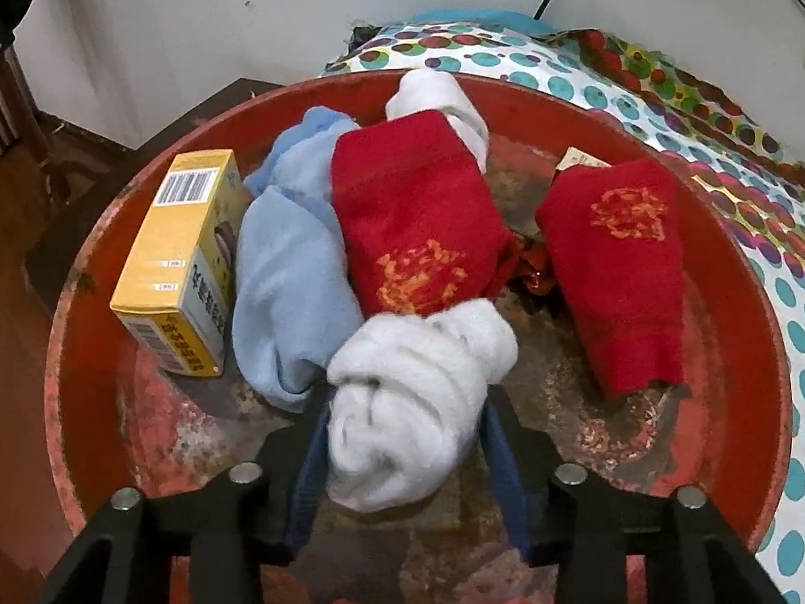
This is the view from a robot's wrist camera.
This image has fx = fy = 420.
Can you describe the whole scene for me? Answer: A robot gripper is working over a worn, round red surface with a raised rim, with a white bundle of fabric between its fingers. Red, light blue and white socks lie there along with a yellow box. Behind it is fabric with a colourful dotted pattern, next to a pale wall.
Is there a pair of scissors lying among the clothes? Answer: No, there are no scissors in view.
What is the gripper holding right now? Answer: A bundled white sock
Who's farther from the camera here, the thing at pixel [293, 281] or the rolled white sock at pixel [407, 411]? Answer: The thing at pixel [293, 281].
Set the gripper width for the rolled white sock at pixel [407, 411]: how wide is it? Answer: About 1.6 in.
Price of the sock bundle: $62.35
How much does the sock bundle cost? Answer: The sock bundle costs $62.35.
